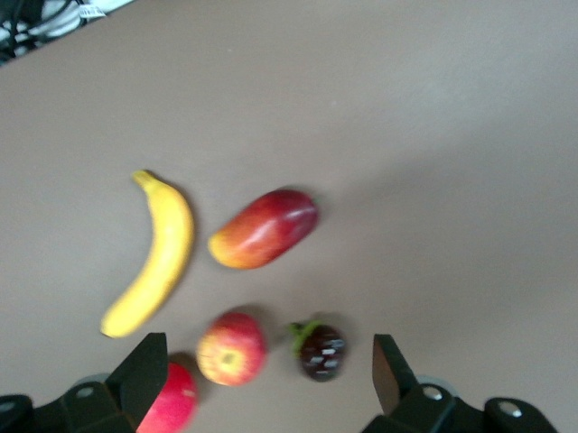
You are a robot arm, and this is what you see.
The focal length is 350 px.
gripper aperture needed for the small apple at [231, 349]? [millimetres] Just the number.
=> 72
